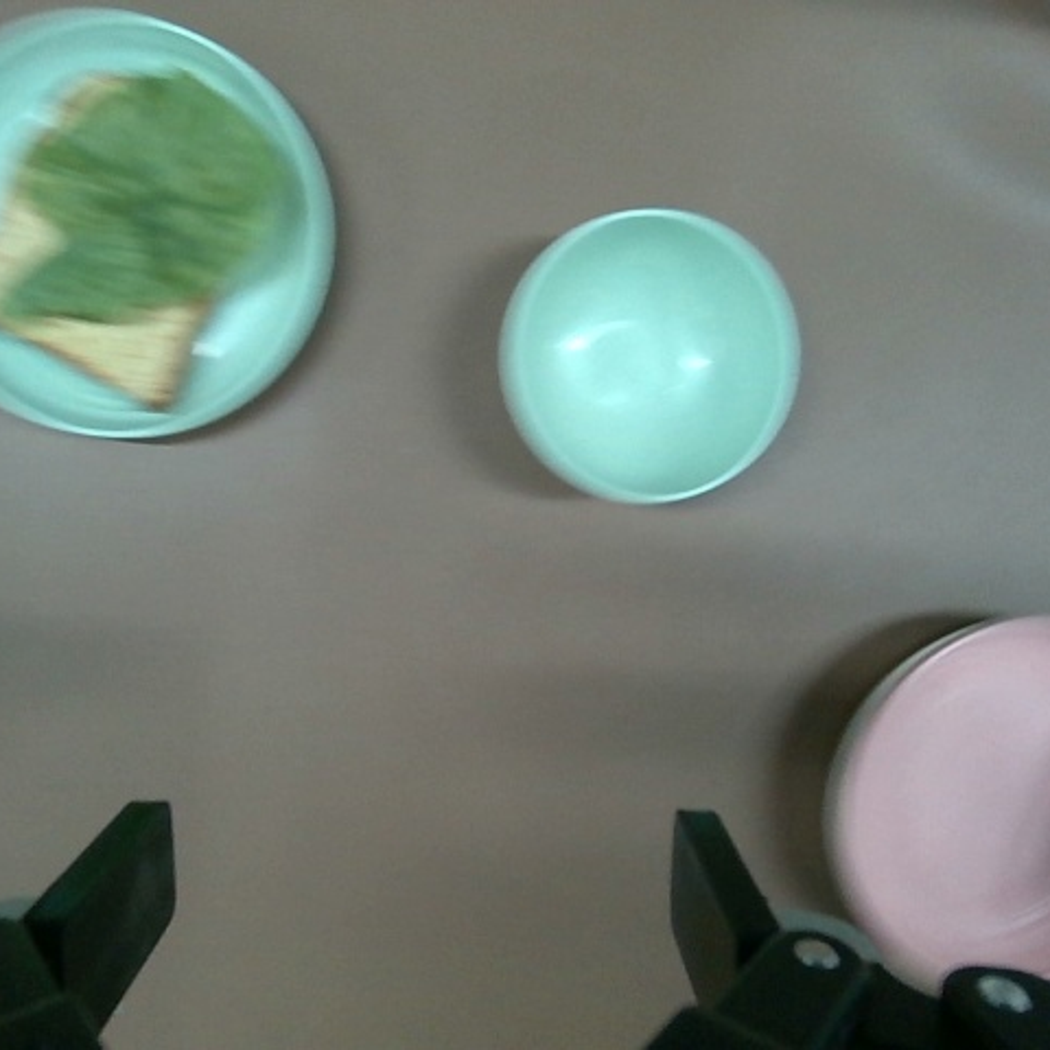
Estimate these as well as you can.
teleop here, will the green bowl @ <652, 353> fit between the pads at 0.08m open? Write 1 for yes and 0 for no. 0
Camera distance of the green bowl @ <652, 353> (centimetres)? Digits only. 43.1
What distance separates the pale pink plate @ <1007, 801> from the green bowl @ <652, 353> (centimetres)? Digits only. 30.3
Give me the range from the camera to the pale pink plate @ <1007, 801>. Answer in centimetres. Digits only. 44.6
